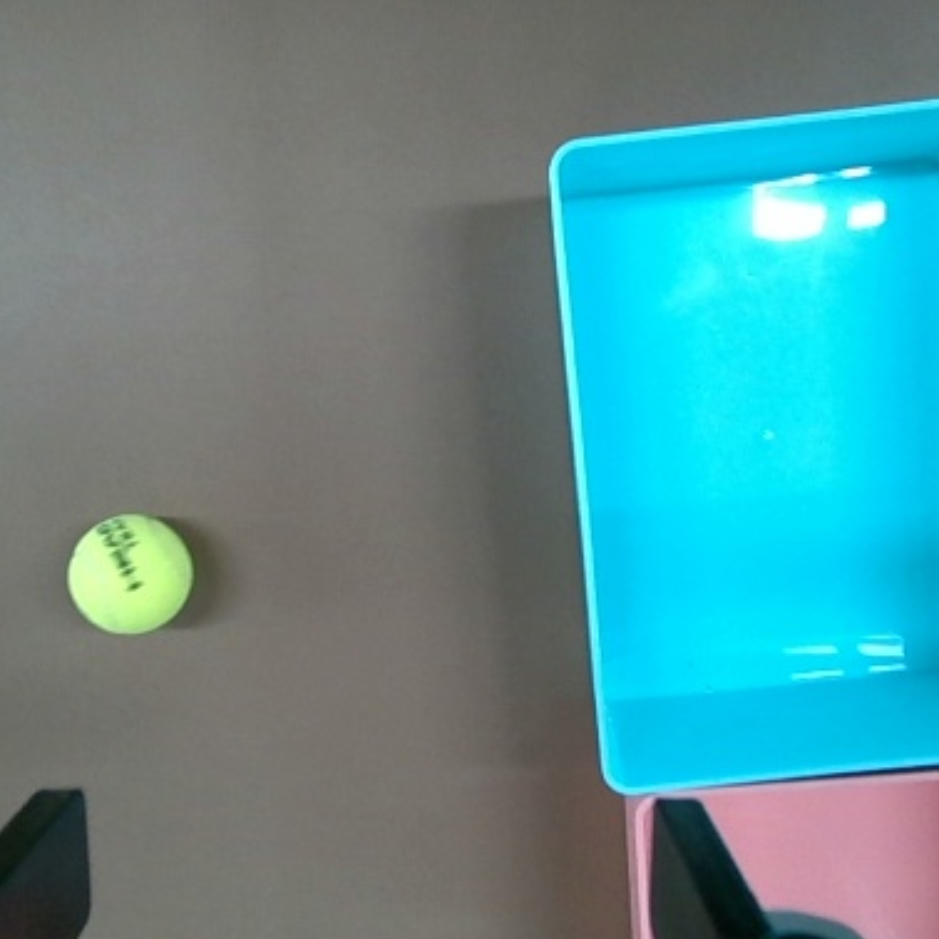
(1) Physically speaking, which is wider, the blue bin at (818, 309) or the tennis ball at (127, 562)? Answer in JSON.
Solution: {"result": "blue bin"}
(2) Across the image, toward the blue bin at (818, 309), which way does the tennis ball at (127, 562) need to go? Left or right? Answer in JSON.
Solution: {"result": "right"}
(3) In the displayed image, does the tennis ball at (127, 562) lie down or up relative to the blue bin at (818, 309)? Answer in JSON.
Solution: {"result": "down"}
